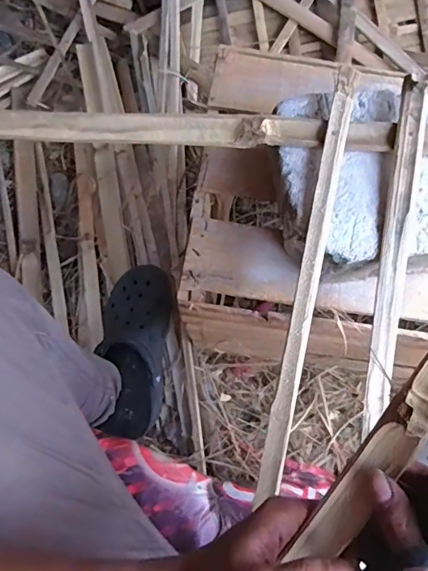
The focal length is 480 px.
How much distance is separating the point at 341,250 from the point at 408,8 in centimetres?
73.4

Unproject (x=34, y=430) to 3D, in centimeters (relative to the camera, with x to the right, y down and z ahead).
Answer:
(-14.8, 12.1, 42.0)

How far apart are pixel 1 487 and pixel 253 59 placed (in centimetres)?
56.6

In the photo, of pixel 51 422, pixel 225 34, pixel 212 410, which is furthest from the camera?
pixel 225 34

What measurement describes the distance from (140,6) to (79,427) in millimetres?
1007

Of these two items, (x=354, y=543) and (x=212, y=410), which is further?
(x=212, y=410)

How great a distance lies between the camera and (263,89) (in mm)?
632

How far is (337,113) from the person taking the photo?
19.06 inches

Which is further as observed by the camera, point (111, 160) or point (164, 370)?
point (111, 160)

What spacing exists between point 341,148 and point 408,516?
343 millimetres

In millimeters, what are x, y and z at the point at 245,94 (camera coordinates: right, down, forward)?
(42, -254, 634)

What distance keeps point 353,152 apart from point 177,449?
55.1cm

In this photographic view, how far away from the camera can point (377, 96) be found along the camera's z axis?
1.670ft

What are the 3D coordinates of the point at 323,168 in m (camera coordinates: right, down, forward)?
(0.110, -0.118, 0.475)

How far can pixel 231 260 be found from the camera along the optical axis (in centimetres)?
56.0

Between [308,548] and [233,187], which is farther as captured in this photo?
[233,187]

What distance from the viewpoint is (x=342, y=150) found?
48.1cm

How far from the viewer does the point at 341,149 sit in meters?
0.48

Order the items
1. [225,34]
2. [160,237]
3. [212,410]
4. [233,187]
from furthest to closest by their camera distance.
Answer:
[225,34] → [160,237] → [212,410] → [233,187]

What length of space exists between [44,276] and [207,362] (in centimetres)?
34.6

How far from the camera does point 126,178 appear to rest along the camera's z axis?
3.029 feet

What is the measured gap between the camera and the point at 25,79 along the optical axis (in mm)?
1019

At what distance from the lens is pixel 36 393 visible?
0.42m
